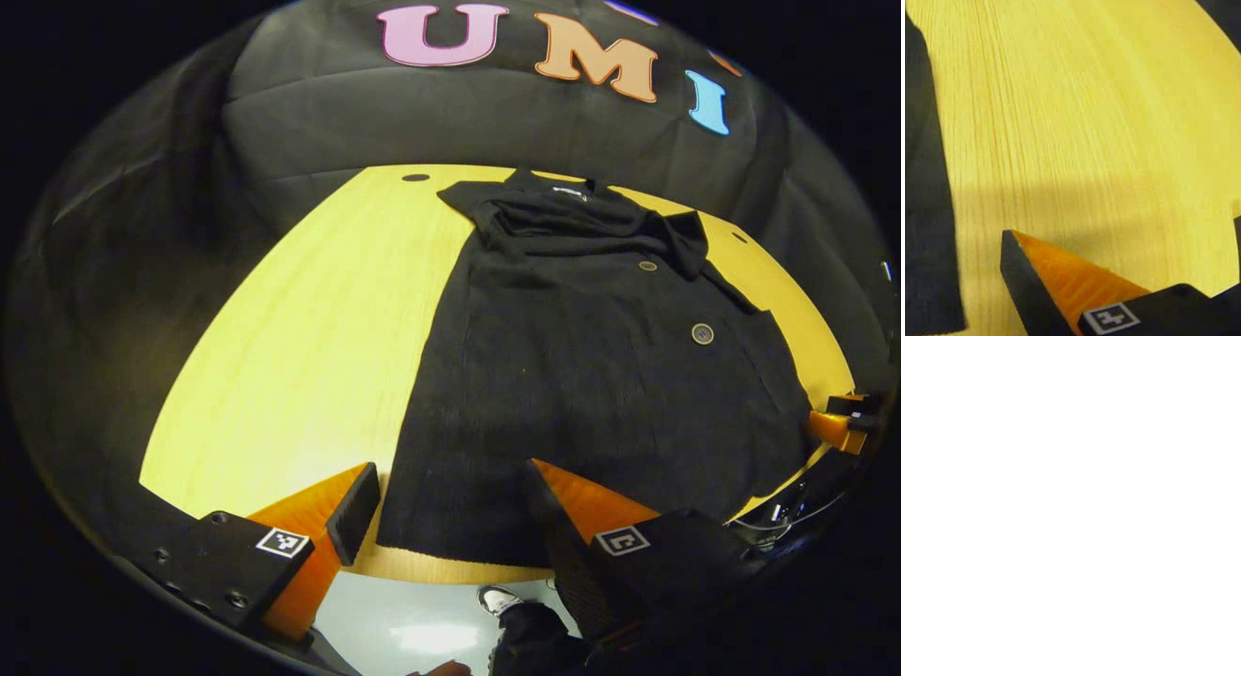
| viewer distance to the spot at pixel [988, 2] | 0.28 metres |
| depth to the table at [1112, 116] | 0.26 metres |
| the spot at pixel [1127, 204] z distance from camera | 0.22 metres |
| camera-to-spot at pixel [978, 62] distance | 0.23 metres |
